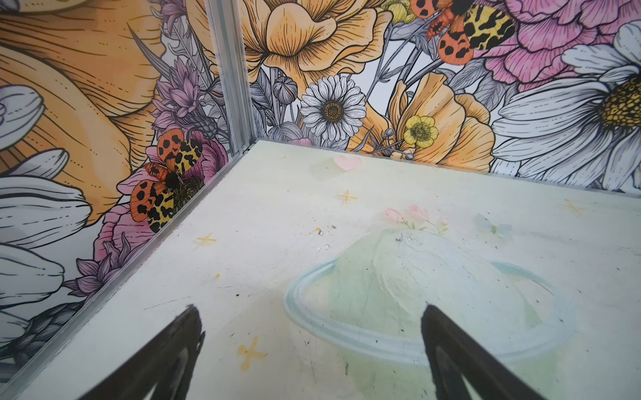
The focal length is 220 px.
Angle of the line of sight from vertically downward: 52 degrees
